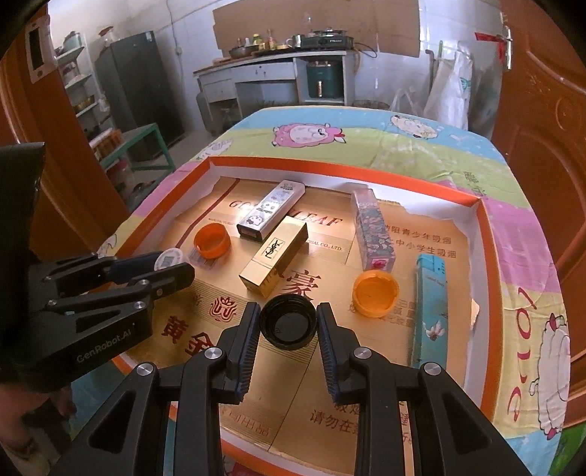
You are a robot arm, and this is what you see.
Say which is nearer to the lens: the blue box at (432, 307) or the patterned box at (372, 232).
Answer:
That's the blue box.
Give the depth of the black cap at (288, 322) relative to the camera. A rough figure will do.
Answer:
Estimated at 116 millimetres.
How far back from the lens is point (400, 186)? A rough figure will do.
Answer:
The depth is 190 millimetres.
